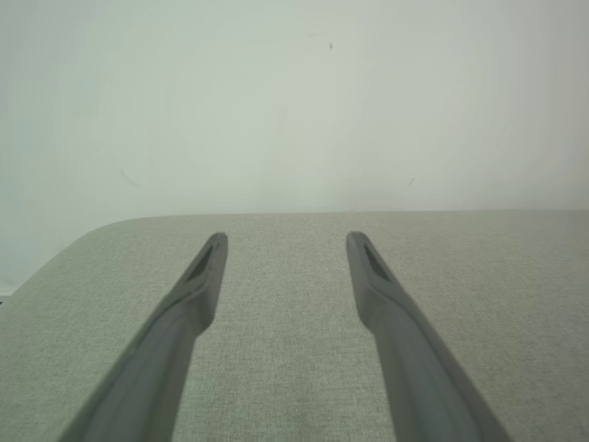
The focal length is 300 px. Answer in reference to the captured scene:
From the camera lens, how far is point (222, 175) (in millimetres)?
611

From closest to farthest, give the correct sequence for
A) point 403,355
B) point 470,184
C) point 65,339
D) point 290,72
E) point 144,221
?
point 403,355 → point 65,339 → point 144,221 → point 290,72 → point 470,184

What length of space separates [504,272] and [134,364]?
0.368 meters

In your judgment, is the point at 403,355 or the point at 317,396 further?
the point at 317,396

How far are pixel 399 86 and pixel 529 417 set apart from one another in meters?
0.530

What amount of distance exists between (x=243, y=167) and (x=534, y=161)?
2.000ft

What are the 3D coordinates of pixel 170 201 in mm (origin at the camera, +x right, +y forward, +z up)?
(-264, 627, 43)

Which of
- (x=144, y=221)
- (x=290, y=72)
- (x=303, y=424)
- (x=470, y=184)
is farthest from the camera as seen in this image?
(x=470, y=184)

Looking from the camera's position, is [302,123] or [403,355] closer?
[403,355]

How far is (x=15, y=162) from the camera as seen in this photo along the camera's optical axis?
57.5 centimetres

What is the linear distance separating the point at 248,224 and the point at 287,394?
0.866ft

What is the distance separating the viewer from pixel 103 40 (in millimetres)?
501

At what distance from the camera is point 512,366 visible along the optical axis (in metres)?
0.220

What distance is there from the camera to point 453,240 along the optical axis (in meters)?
0.383

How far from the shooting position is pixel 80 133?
22.05 inches

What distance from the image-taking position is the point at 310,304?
0.905ft

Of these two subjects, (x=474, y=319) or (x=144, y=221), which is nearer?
(x=474, y=319)

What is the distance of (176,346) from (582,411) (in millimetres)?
276

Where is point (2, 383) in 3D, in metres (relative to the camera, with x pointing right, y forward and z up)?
(-0.232, 0.211, -0.129)

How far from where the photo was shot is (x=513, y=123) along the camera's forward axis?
0.598 meters

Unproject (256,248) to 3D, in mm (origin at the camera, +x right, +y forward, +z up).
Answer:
(-46, 367, -35)

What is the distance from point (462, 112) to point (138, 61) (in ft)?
1.988

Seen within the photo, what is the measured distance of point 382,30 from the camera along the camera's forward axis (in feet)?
1.707
